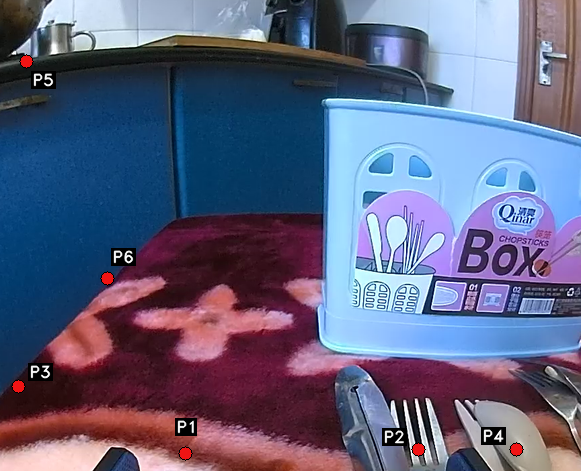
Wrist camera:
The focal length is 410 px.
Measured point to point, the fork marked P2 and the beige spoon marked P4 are 4.3 centimetres apart.
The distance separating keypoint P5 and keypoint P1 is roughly 50.9 centimetres.
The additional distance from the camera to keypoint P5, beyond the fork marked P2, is 27.1 centimetres.
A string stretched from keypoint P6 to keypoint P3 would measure 42.6 centimetres.
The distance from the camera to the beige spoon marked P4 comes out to 13.5 centimetres.
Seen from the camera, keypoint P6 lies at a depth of 59.1 centimetres.
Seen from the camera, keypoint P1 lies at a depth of 14.5 centimetres.
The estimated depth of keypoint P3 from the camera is 18.4 centimetres.
